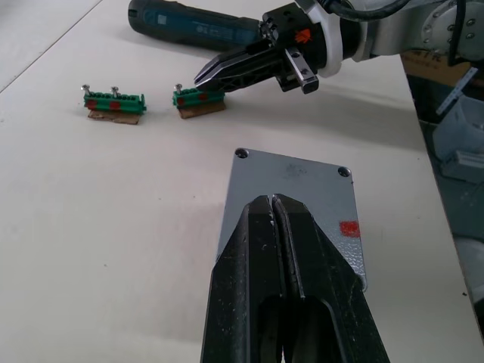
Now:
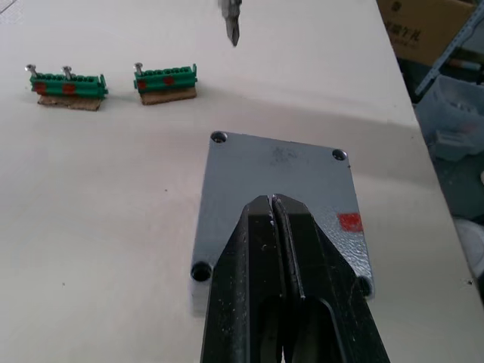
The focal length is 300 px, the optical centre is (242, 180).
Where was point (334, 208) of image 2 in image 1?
[336, 216]
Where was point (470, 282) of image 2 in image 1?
[464, 293]
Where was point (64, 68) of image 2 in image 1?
[113, 88]
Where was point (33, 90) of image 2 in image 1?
[85, 106]
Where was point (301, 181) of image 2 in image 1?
[310, 193]
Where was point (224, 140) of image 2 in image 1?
[246, 156]
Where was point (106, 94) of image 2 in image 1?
[144, 111]
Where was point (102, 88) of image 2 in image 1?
[142, 105]
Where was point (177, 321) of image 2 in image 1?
[199, 308]
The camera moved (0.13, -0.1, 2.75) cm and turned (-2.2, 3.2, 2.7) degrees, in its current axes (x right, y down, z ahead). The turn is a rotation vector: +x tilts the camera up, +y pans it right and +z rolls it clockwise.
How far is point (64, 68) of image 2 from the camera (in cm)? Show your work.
Same point in image 1: (113, 88)
Lens distortion: small
Corrected for the turn = (113, 88) rotated by (2.2, -3.2, -2.7) degrees = (86, 79)
Shift in x = 86 - 64 = 22 px
Pixels from centre = 86 - 242 = -156 px
Depth = (focal length · move right - pixels from centre · move ahead) / shift = (300 · 0.13 - (-156) · 2.75) / 22 = (39 - (-429)) / 22 = 468 / 22 = 21.3 cm
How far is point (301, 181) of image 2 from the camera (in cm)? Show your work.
Same point in image 1: (310, 193)
Lens distortion: small
Corrected for the turn = (310, 193) rotated by (2.2, -3.2, -2.7) degrees = (293, 179)
Shift in x = 293 - 301 = -8 px, too small to triangulate
Estimated depth ≈ 13.3 cm
